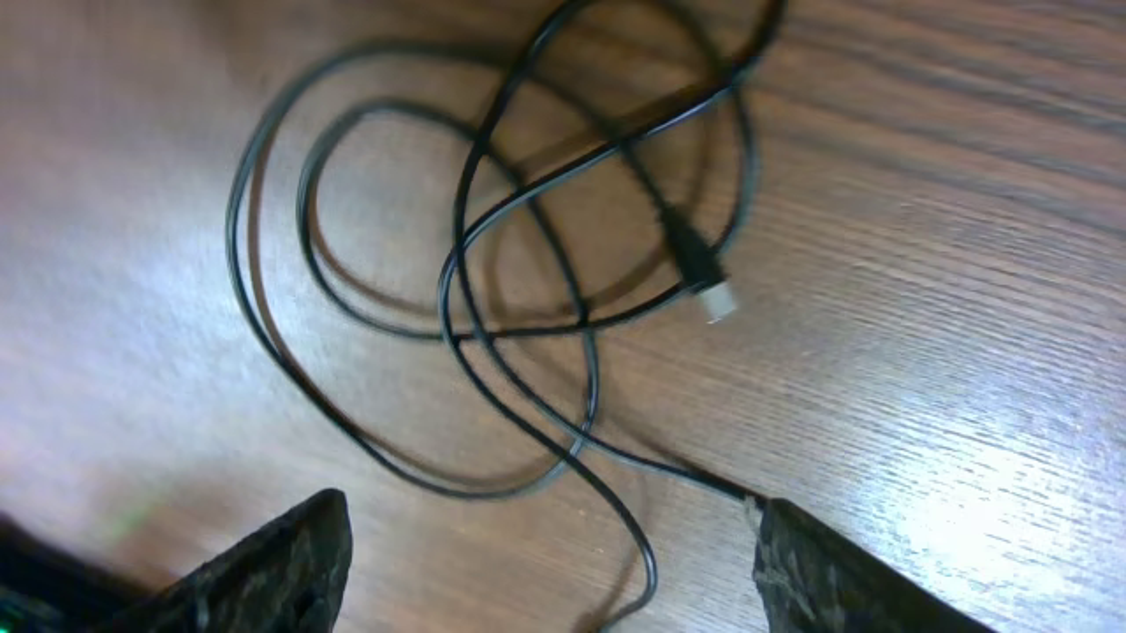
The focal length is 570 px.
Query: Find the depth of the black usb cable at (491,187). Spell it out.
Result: One hundred seventy-one millimetres.
